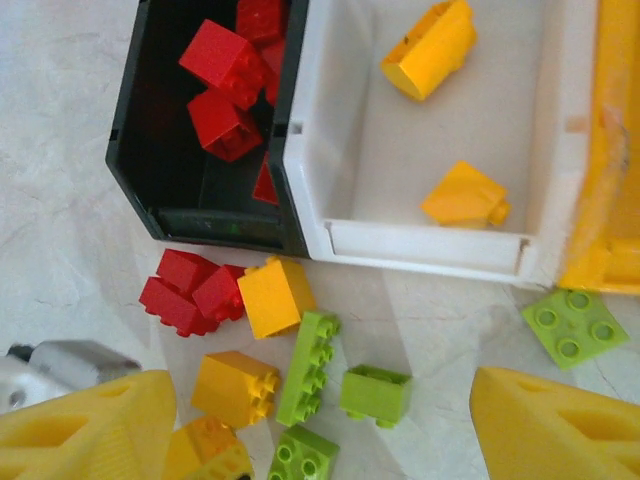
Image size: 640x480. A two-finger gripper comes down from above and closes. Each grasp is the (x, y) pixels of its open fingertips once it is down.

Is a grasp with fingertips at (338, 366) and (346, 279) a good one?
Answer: No

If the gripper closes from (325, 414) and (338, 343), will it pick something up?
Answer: No

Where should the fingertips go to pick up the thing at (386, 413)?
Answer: [[374, 434], [386, 350]]

